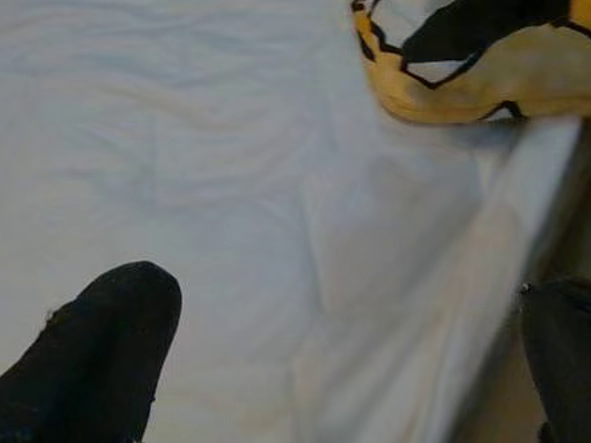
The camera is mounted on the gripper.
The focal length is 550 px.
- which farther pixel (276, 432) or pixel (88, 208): pixel (88, 208)
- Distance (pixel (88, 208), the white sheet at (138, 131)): 6.9 cm
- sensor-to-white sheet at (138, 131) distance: 39.3 cm
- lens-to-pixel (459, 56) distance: 35.7 cm
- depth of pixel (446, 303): 31.5 cm
